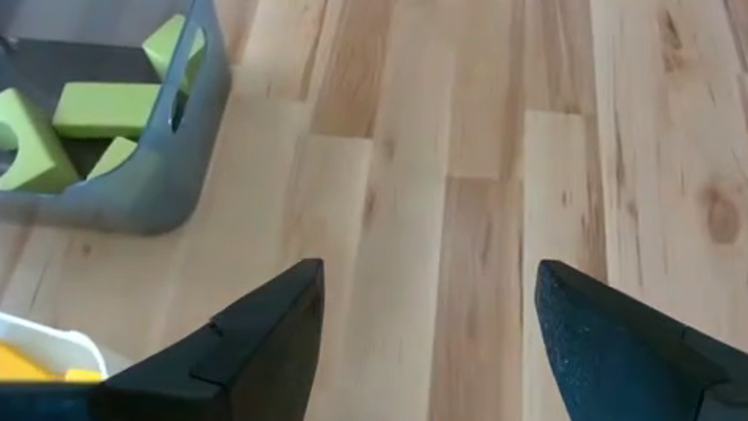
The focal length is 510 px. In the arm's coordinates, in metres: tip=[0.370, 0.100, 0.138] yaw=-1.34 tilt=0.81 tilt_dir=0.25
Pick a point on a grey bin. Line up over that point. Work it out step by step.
Grey bin: pixel (27, 5)
Going straight down, the gripper lands at: (421, 376)
Gap right in the picture ≈ -0.242 m
Gap up in the picture ≈ 0.216 m
Picture right, in the arm's axes = (cos(yaw), sin(yaw)) = (cos(-1.34), sin(-1.34)) = (0.229, -0.973)
Picture up, in the arm's axes = (-sin(yaw), cos(yaw)) = (0.973, 0.229)
Move = gap right × picture right + gap up × picture up = -0.242 × (0.229, -0.973) + 0.216 × (0.973, 0.229) = (0.155, 0.285) m
Goal = tip + move = (0.370, 0.100) + (0.155, 0.285) = (0.525, 0.385) m
Length of the move = √(0.155² + 0.285²) = 0.324 m
Lined up before the move (within 0.02 m)? 0.324 ≥ 0.02, so no
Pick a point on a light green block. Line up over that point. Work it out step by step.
Light green block: pixel (103, 108)
Going straight down, the gripper lands at: (421, 376)
Gap right in the picture ≈ -0.177 m
Gap up in the picture ≈ 0.141 m
Picture right, in the arm's axes = (cos(yaw), sin(yaw)) = (cos(-1.34), sin(-1.34)) = (0.229, -0.973)
Picture up, in the arm's axes = (-sin(yaw), cos(yaw)) = (0.973, 0.229)
Move = gap right × picture right + gap up × picture up = -0.177 × (0.229, -0.973) + 0.141 × (0.973, 0.229) = (0.097, 0.205) m
Goal = tip + move = (0.370, 0.100) + (0.097, 0.205) = (0.467, 0.305) m
Length of the move = √(0.097² + 0.205²) = 0.227 m
Lined up before the move (within 0.02 m)? 0.227 ≥ 0.02, so no
